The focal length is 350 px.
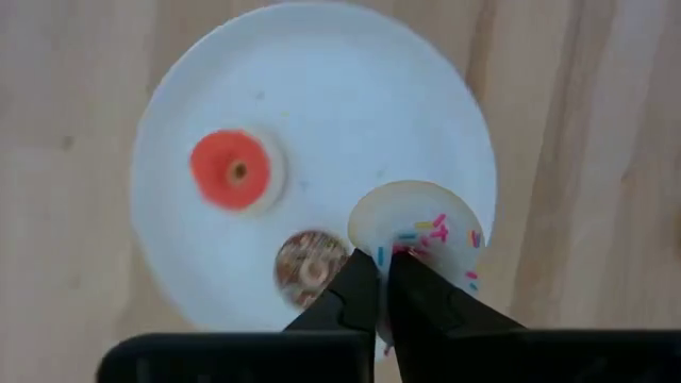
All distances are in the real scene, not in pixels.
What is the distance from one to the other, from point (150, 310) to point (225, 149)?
0.132m

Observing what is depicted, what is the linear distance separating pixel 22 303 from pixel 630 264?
0.400 meters

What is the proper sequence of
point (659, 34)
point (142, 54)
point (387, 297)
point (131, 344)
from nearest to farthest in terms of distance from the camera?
point (131, 344) → point (387, 297) → point (659, 34) → point (142, 54)

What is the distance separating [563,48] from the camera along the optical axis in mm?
192

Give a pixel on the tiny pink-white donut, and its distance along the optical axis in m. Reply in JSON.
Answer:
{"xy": [426, 217], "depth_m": 0.099}

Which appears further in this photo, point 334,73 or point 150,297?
point 150,297

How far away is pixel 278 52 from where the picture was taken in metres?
0.194

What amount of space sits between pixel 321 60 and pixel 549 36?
129mm

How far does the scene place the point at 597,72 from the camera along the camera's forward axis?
0.626ft

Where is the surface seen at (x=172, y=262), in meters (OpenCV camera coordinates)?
(-0.103, 0.041, 0.207)

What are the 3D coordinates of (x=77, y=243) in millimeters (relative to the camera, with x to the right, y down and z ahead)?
(-185, 34, 236)

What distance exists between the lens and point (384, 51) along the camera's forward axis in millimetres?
188

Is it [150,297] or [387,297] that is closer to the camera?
[387,297]

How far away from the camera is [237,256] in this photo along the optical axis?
21.0 centimetres

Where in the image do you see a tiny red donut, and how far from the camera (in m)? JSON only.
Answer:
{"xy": [237, 169], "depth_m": 0.191}

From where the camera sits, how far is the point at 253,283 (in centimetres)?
21.0

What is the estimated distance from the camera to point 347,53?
19.2cm

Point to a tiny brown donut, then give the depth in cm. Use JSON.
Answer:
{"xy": [309, 265], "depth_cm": 20.3}

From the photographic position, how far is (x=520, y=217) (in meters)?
0.201

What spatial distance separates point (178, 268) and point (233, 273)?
0.109ft
